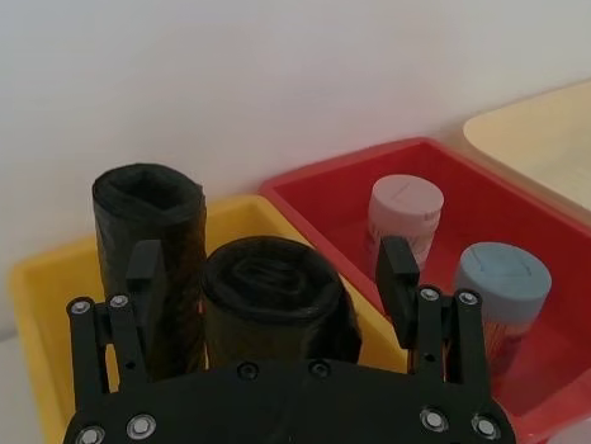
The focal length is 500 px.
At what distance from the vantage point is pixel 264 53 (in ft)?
1.11

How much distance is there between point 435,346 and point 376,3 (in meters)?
0.31

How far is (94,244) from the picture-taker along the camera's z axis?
32.6cm

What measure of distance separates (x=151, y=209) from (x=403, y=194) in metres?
0.22

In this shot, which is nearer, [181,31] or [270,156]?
[181,31]

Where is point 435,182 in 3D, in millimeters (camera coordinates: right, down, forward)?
(129, -37, 472)

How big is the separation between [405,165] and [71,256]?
0.997ft

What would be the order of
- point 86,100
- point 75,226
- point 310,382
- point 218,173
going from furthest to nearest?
1. point 218,173
2. point 75,226
3. point 86,100
4. point 310,382

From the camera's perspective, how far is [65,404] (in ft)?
0.81

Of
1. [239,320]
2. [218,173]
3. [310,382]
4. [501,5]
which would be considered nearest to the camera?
[310,382]

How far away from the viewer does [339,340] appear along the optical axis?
0.17 metres

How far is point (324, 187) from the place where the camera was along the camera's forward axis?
1.395 ft

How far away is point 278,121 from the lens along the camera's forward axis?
1.229 feet

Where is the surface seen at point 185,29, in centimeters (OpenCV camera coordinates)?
(-6.7, -11.7, 29.6)

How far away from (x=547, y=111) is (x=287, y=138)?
0.34 m

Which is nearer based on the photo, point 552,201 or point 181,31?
point 181,31

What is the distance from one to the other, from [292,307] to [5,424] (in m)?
0.23

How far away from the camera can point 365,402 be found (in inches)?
4.67

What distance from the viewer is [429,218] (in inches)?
14.13

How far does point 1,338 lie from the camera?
334 mm

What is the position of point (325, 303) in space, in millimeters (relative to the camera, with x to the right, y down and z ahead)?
(9, 27, 164)

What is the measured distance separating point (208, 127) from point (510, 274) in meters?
0.21
